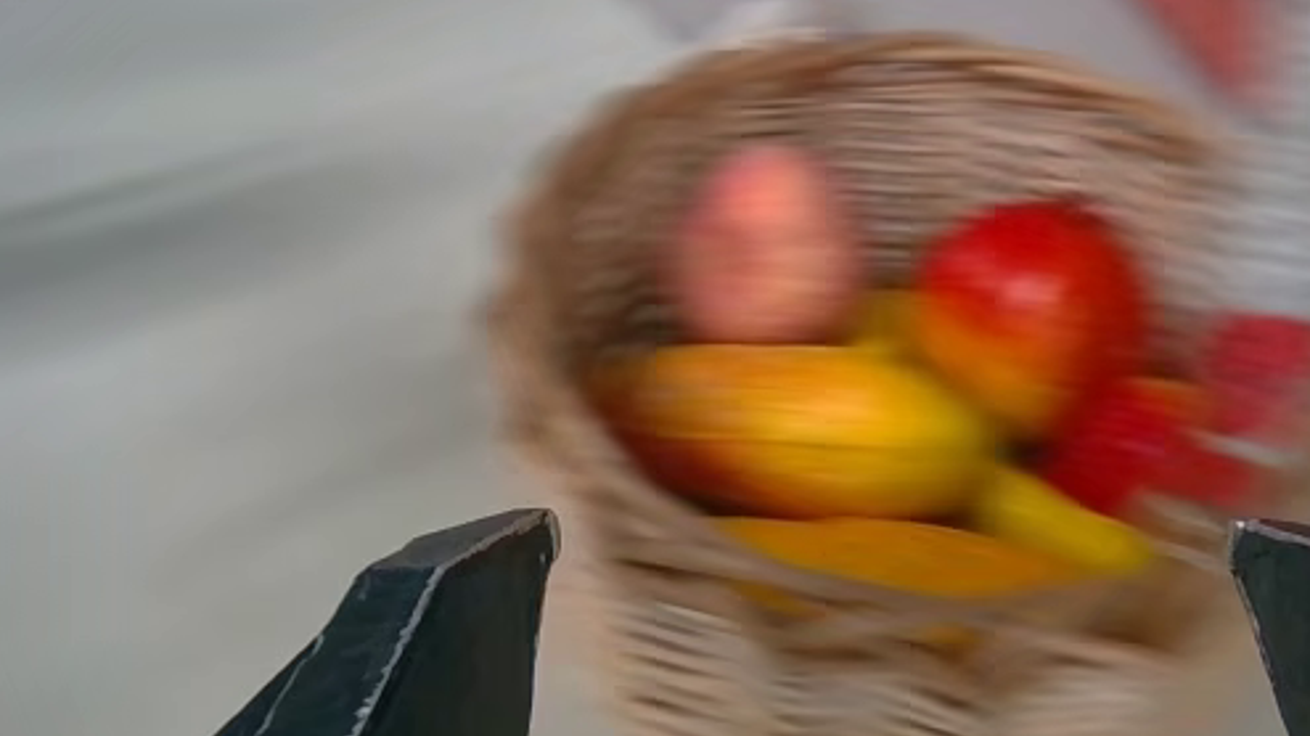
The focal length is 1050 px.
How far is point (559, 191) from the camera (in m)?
0.240
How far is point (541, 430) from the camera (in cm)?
19.9
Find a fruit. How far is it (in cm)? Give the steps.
Position in the image: (1028, 313)
Edges: (966, 224), (1084, 386)
Apparent size = sqrt((1084 - 966)^2 + (386 - 224)^2) = 200 px
Actual size: about 5.5 cm
Distance from the camera = focal length * actual size / apparent size = 1050 * 5.5 / 200 = 28.9 cm
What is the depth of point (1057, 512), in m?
0.253
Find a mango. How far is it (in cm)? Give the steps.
Position in the image: (792, 432)
Edges: (792, 517), (796, 348)
Apparent size = sqrt((796 - 792)^2 + (517 - 348)^2) = 169 px
Actual size: about 4.0 cm
Distance from the camera = focal length * actual size / apparent size = 1050 * 4.0 / 169 = 24.9 cm
